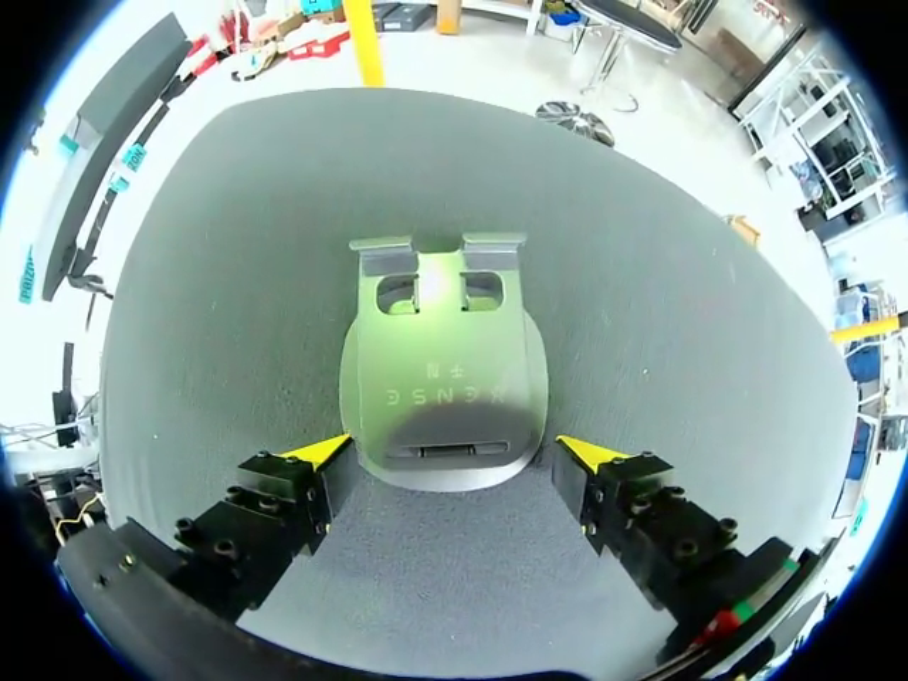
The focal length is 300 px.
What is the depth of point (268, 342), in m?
0.115
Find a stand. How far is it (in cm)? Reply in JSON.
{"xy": [443, 362], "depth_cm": 9.9}
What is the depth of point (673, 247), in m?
0.130
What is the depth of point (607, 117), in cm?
107.6
